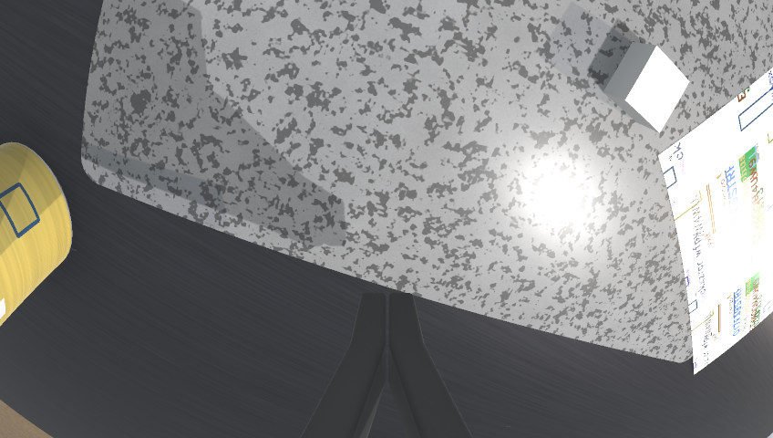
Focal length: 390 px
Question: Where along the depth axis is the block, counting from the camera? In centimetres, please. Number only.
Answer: 11.9

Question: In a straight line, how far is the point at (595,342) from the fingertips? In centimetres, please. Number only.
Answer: 14.4

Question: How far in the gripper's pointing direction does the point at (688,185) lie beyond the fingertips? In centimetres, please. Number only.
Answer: 4.3

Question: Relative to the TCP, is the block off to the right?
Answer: yes

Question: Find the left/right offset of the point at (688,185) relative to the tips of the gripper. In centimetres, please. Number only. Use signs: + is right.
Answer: 15.0

